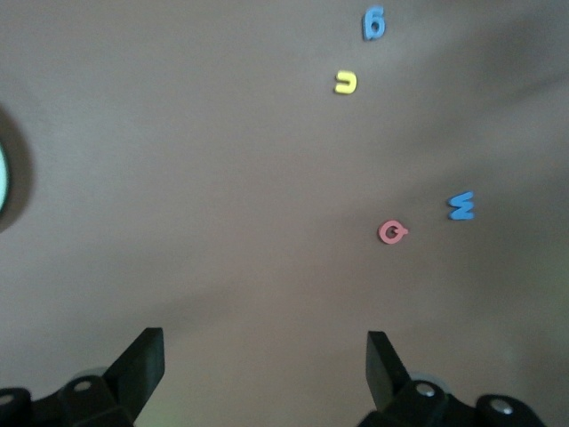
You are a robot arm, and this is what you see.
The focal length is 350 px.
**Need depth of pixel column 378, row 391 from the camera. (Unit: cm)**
12.7

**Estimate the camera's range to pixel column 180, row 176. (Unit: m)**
0.433

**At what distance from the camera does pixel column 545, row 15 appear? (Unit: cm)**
42.5

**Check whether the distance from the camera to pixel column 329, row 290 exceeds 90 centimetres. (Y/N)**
N.

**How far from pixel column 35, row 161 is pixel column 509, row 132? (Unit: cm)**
60.6

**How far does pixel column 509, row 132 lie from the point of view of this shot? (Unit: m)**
0.455

